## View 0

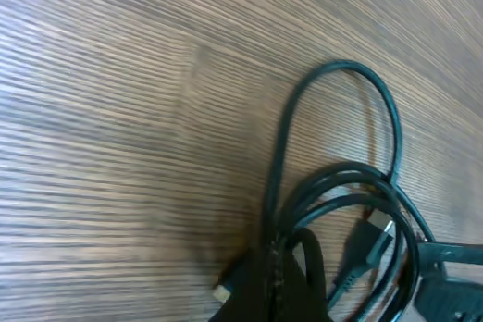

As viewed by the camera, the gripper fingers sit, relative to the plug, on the left.
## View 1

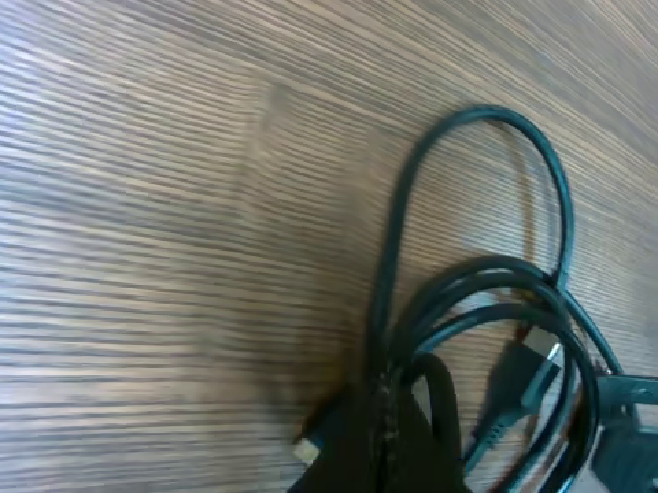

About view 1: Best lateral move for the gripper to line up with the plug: right.
